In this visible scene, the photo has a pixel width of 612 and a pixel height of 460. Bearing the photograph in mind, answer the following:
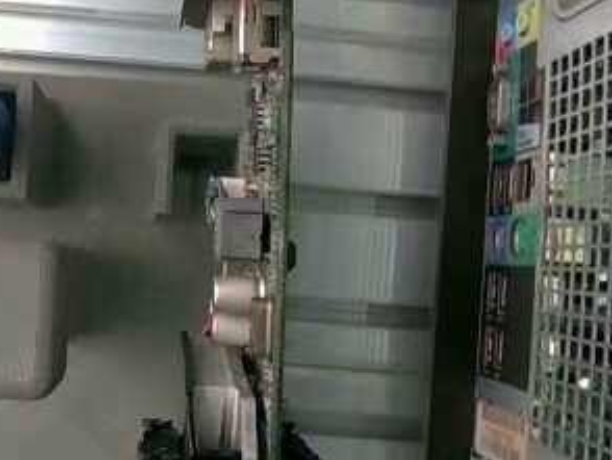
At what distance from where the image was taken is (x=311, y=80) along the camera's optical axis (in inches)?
11.89

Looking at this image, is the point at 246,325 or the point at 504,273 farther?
the point at 504,273

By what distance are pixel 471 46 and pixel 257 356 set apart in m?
0.185

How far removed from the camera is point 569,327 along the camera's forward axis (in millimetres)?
233

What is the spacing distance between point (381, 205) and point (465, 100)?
0.152 feet

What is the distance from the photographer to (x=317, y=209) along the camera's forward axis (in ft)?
0.987

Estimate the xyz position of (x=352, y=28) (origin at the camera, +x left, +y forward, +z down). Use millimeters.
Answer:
(-16, 305, -74)

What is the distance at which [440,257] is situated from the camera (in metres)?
0.290

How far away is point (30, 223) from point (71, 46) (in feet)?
0.218

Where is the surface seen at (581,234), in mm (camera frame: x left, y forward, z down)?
(-73, 232, 1)

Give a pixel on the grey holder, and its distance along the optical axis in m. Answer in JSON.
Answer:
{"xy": [80, 200], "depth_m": 0.280}

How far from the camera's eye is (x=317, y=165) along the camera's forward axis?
301 mm

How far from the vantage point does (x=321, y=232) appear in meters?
0.301

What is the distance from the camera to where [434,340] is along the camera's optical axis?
0.289m

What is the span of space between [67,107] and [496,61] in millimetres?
148

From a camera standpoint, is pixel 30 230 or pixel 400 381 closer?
pixel 30 230

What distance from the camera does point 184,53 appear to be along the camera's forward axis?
29.4 centimetres

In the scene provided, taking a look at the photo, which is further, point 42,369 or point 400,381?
point 400,381
